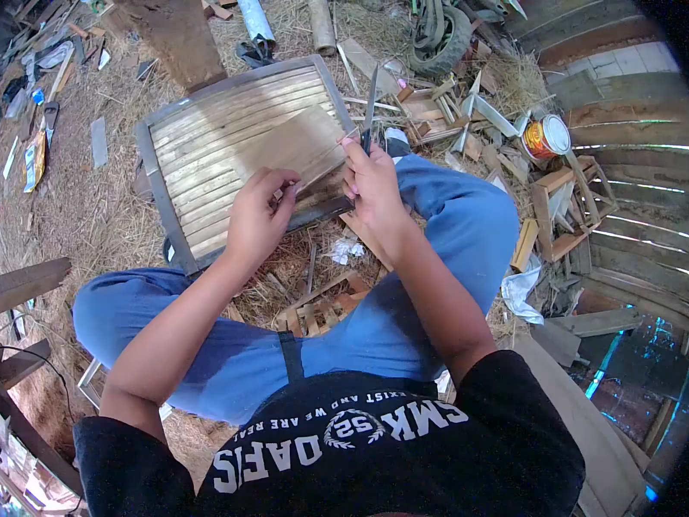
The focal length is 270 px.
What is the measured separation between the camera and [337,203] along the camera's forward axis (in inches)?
19.61

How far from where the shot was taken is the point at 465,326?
1.193 feet

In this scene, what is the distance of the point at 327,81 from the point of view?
44.7 centimetres

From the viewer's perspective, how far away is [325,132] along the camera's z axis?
0.411 m

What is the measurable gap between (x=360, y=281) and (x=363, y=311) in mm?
292

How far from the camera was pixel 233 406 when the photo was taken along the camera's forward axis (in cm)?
33.5

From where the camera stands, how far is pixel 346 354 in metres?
0.415

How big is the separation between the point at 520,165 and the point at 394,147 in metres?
0.738

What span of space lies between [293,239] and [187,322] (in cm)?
54.1

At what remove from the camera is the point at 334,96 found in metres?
0.450

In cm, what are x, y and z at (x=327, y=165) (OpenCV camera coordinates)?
(-2.7, -15.3, 41.8)

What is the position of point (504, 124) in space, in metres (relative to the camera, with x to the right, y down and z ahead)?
(0.687, -0.561, 0.864)

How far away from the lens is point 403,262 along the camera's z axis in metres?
0.368

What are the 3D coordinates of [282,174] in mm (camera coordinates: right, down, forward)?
(-80, -111, 329)

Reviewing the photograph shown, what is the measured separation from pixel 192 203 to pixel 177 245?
0.081 metres

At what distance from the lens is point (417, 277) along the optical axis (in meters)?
0.369

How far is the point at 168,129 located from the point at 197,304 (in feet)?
1.171

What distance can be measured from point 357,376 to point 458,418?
0.705 feet
